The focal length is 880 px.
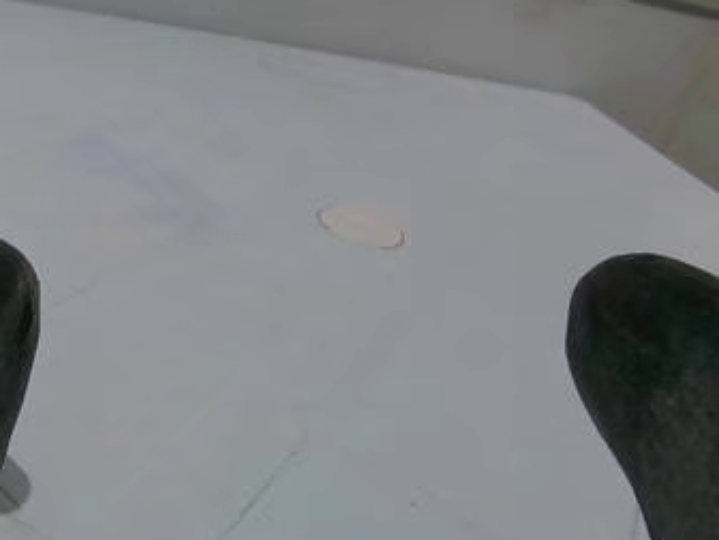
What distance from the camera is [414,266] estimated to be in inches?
17.98

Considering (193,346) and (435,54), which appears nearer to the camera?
(193,346)

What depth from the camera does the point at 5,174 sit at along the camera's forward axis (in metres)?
0.419

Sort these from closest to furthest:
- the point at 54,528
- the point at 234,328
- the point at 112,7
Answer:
the point at 54,528, the point at 234,328, the point at 112,7

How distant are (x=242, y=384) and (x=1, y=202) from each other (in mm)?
162

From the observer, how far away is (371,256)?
453mm

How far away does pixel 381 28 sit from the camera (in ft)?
2.825

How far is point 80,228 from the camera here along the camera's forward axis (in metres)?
0.393

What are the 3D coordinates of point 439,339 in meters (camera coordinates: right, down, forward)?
(0.034, 0.031, 0.398)

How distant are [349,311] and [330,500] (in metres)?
0.128

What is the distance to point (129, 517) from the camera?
0.245 m

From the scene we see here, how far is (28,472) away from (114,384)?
0.055m

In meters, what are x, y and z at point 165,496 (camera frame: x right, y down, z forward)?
(-0.058, 0.067, 0.256)

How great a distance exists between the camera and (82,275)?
358 mm

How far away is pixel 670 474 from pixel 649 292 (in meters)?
0.019

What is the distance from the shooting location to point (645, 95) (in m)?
0.964

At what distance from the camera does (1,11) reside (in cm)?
73.3

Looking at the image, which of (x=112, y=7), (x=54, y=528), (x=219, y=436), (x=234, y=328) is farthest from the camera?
(x=112, y=7)

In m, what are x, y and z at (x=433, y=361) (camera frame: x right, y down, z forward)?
(0.030, 0.038, 0.378)

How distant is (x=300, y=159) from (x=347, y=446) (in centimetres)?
27.8

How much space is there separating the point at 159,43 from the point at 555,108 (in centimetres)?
39.2

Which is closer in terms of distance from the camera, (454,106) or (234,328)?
(234,328)
